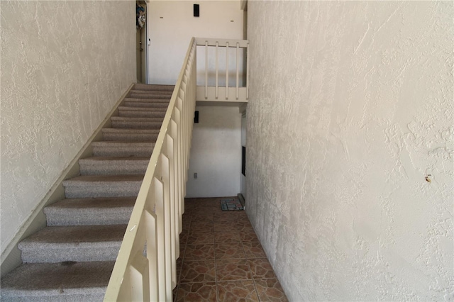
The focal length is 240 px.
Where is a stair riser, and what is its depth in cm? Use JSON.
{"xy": [69, 253], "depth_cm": 215.0}
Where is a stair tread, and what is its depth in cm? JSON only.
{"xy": [75, 236], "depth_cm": 223.1}
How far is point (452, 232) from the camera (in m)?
1.14
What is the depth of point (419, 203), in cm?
123.1
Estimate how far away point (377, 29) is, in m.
1.39
